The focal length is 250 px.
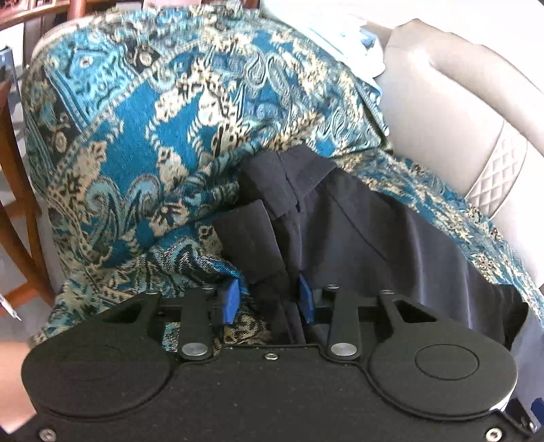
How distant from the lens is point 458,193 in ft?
1.35

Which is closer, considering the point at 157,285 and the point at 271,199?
the point at 157,285

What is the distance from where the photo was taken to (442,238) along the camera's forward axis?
0.21m

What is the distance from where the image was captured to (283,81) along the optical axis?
27.2 cm

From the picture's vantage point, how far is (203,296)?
9.1 centimetres

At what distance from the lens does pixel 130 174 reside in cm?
15.8

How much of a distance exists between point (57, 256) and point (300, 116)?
0.30 m

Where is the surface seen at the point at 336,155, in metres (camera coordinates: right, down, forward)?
(0.105, -0.092, 0.375)

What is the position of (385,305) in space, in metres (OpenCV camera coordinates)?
(0.042, 0.032, 0.079)

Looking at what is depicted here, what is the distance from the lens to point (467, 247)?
28.2cm

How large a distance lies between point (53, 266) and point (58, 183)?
0.311 ft

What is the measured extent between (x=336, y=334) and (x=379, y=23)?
0.80m

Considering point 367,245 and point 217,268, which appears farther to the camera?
point 367,245

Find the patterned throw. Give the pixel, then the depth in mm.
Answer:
[136, 136], 158 mm

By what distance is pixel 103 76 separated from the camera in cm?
13.9

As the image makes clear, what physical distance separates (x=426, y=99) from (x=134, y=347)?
59.1 cm

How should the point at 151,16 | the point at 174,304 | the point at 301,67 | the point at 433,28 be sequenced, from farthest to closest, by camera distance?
the point at 433,28 > the point at 301,67 > the point at 151,16 > the point at 174,304

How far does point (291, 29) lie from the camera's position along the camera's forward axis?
0.39 m
